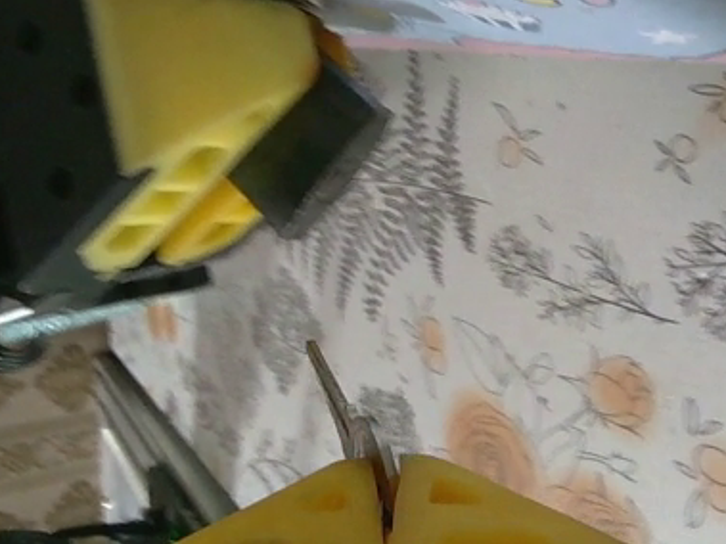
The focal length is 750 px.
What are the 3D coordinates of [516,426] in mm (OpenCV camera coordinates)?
(41, 41, 205)

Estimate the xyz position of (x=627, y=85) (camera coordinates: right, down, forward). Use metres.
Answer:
(0.057, -0.040, 0.158)

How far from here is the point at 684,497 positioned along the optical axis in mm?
160

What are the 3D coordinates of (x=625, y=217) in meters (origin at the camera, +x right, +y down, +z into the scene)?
(0.058, -0.012, 0.163)

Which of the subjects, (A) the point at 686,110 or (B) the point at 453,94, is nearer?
(A) the point at 686,110

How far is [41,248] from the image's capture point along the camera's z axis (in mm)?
138

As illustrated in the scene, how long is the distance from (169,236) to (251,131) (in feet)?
0.133

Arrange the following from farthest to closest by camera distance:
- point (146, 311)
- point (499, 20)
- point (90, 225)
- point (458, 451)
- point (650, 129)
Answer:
point (146, 311), point (458, 451), point (650, 129), point (90, 225), point (499, 20)

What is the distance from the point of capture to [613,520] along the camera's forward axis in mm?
179

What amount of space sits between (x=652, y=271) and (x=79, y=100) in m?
0.119

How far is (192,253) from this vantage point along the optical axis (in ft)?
0.559

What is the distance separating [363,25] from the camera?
140 mm

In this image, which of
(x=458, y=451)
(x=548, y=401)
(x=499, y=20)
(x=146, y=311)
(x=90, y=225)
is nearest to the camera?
(x=499, y=20)

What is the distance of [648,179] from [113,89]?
0.108 m

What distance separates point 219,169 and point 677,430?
0.109 metres

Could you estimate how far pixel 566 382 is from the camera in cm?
18.6

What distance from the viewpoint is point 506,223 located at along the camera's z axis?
0.198m

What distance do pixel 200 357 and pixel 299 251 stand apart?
162 mm

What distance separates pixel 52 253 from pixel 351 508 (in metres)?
0.085

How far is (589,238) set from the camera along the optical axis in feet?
0.569

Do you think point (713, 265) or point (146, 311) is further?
point (146, 311)

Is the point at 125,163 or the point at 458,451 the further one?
the point at 458,451

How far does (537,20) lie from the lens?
0.107 metres
